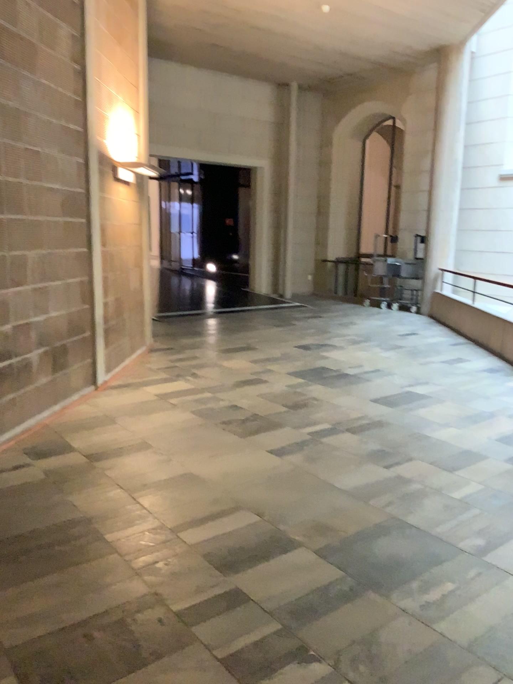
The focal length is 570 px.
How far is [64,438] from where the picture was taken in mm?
4109

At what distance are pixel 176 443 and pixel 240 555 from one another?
1521 millimetres

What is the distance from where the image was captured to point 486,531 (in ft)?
9.61

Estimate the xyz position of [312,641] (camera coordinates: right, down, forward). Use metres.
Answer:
(0.20, 1.12, 2.12)

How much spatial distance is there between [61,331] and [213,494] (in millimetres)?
2224

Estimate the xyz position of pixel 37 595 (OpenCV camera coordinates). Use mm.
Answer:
(-912, 1059, 2365)

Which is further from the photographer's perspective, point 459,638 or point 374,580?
point 374,580

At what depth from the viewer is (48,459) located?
12.3 feet

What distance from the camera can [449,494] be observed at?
132 inches

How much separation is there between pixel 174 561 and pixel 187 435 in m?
1.66

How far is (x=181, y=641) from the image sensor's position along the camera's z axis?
2121 mm

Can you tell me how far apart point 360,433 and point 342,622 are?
86.8 inches

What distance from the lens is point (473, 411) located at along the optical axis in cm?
487

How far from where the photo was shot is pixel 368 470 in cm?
368

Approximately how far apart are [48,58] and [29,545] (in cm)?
353

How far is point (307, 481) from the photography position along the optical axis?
3.51 meters

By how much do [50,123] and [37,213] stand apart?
744mm

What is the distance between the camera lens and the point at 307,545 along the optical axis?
279 cm

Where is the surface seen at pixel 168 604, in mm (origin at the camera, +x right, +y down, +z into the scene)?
(-364, 1077, 2332)
